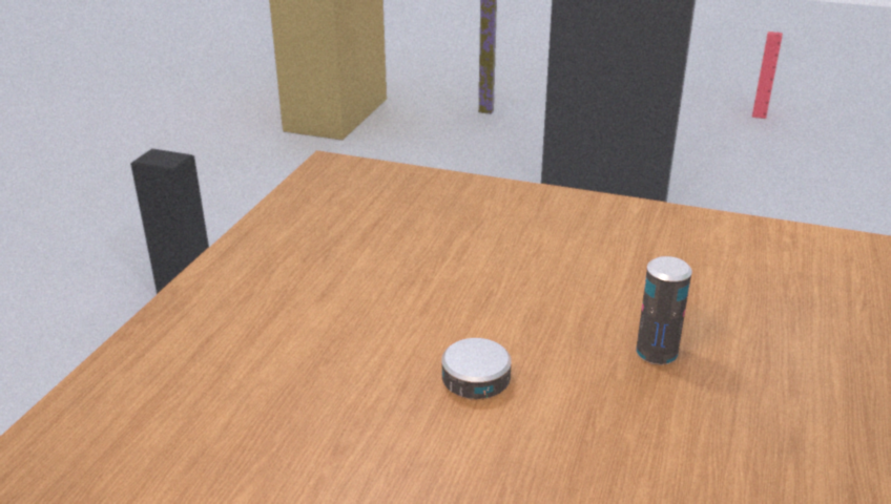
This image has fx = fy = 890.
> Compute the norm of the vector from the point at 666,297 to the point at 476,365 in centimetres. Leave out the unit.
24
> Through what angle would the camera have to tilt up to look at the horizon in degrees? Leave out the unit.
31
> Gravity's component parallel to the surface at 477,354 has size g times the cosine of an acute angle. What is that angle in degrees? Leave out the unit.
90
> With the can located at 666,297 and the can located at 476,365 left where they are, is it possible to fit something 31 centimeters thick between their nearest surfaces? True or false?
false
